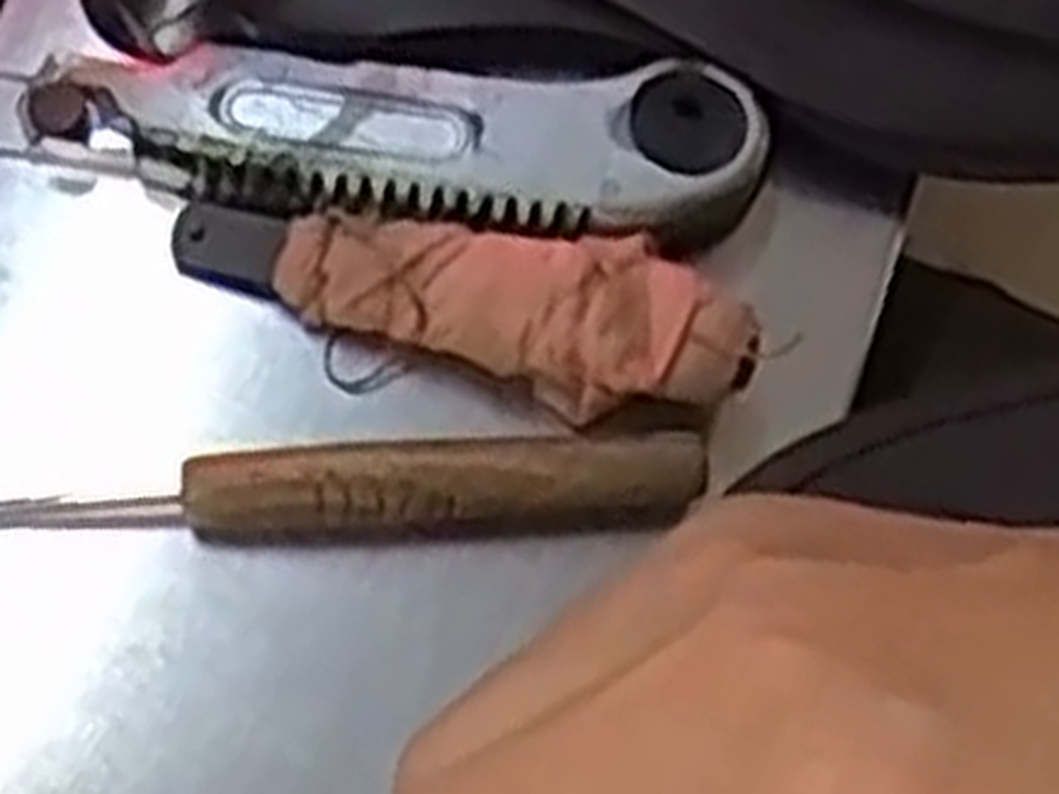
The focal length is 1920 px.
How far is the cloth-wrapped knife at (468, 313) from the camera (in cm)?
38.4
